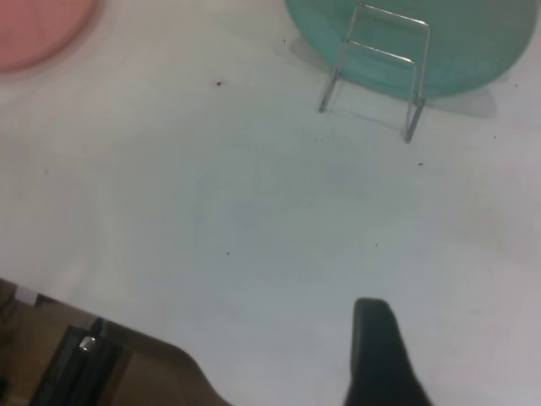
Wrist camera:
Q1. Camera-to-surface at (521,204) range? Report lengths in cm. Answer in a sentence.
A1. The range from the camera to the surface at (521,204) is 43.7 cm.

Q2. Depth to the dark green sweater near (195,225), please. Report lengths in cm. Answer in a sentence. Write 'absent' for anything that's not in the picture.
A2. absent

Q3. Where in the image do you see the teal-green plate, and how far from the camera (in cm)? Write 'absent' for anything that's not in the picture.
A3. (473,42), 41.9 cm

